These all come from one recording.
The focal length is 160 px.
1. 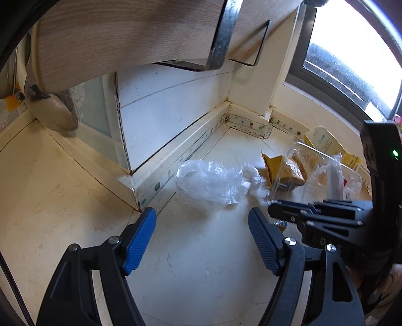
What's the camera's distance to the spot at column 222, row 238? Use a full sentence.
The spot at column 222, row 238 is at a depth of 14.9 cm.
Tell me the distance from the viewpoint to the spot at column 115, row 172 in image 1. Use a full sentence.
The z-distance from the camera to the spot at column 115, row 172 in image 1 is 13.5 cm.
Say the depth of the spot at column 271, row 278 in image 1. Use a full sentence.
The distance between the lens and the spot at column 271, row 278 in image 1 is 11.9 cm.
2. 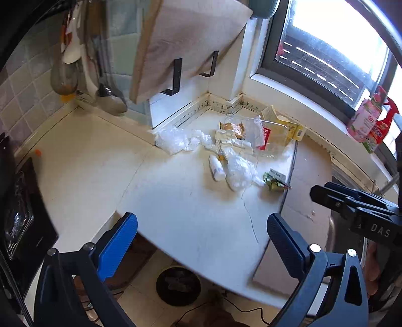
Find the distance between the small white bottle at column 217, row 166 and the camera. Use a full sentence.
From the viewpoint of this photo, the small white bottle at column 217, row 166 is 32.9 cm away.
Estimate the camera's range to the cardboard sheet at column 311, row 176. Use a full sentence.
The depth at the cardboard sheet at column 311, row 176 is 35.6 cm.
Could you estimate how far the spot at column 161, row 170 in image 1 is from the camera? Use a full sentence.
The distance between the lens and the spot at column 161, row 170 in image 1 is 16.6 cm.
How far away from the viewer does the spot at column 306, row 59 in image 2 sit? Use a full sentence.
The spot at column 306, row 59 in image 2 appears at a camera distance of 38.7 cm.
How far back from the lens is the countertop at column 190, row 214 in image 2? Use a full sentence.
Measured from the camera, the countertop at column 190, row 214 in image 2 is 28.5 cm away.
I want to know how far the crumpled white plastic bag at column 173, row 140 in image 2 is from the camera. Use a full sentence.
From where the picture was taken, the crumpled white plastic bag at column 173, row 140 in image 2 is about 33.4 cm away.
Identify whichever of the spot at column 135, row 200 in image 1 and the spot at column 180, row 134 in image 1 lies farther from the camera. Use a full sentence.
Measured from the camera, the farther of the spot at column 135, row 200 in image 1 and the spot at column 180, row 134 in image 1 is the spot at column 180, row 134 in image 1.
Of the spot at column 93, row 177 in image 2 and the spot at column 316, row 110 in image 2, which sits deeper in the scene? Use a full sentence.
When the spot at column 93, row 177 in image 2 and the spot at column 316, row 110 in image 2 are compared by camera distance, the farther is the spot at column 316, row 110 in image 2.
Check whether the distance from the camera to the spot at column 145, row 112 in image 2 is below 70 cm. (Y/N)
Y
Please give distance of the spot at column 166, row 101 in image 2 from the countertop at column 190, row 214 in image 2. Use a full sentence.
The spot at column 166, row 101 in image 2 and the countertop at column 190, row 214 in image 2 sit about 26.0 cm from each other.
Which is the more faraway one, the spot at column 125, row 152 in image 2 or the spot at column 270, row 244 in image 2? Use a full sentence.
Of the pair the spot at column 125, row 152 in image 2 and the spot at column 270, row 244 in image 2, the one farther out is the spot at column 125, row 152 in image 2.
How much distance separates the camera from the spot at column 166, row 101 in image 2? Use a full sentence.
The spot at column 166, row 101 in image 2 sits 34.0 cm from the camera.
